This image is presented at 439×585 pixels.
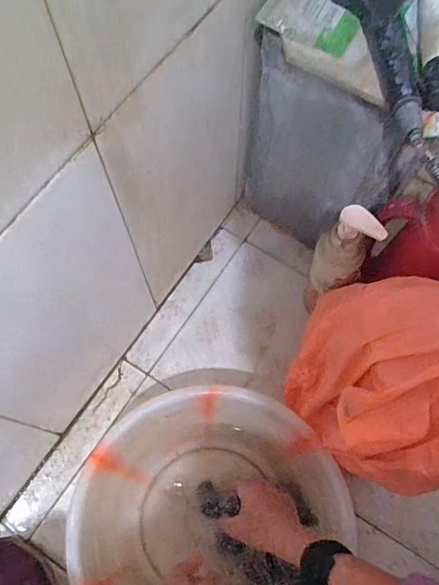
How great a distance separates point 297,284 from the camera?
2.459 ft

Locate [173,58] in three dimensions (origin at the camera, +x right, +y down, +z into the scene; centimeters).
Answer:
(-4.2, -21.4, 43.0)

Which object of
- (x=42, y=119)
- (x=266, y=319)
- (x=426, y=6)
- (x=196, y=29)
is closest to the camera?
(x=42, y=119)

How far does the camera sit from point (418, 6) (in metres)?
0.498

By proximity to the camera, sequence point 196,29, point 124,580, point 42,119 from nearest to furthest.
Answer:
point 42,119
point 196,29
point 124,580

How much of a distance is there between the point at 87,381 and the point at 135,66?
0.447m

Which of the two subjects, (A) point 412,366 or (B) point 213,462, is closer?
(A) point 412,366

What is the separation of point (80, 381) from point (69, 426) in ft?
0.227

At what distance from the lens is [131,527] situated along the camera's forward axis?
0.599 meters

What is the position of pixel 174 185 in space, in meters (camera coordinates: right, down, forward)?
(-0.056, -0.131, 0.563)

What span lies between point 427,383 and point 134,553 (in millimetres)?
460

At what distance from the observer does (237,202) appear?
80.6cm

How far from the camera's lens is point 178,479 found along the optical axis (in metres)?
0.639

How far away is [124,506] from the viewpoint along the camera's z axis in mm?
606

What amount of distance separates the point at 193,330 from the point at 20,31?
1.631 ft

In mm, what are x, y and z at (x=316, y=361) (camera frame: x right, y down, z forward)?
(118, 85, 532)

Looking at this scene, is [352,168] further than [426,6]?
Yes

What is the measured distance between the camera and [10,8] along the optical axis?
0.268m

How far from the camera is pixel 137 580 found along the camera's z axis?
1.840 ft

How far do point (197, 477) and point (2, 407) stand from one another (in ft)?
0.959

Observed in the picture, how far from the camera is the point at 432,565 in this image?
0.596m

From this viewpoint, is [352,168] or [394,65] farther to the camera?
[352,168]

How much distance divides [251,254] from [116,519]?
47.1cm
